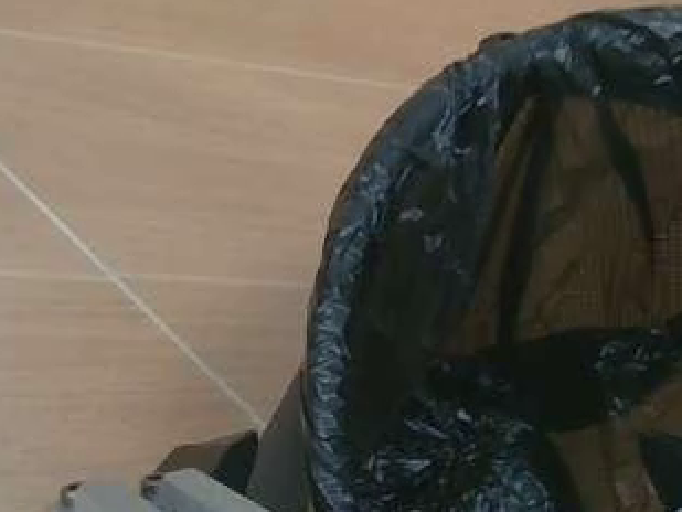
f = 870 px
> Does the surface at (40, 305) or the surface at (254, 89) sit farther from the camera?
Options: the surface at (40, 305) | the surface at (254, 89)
the surface at (254, 89)
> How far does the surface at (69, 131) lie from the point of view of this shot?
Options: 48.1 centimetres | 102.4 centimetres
48.1 centimetres
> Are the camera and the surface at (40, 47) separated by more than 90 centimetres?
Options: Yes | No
No
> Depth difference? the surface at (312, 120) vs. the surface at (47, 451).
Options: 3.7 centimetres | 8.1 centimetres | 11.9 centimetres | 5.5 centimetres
11.9 centimetres
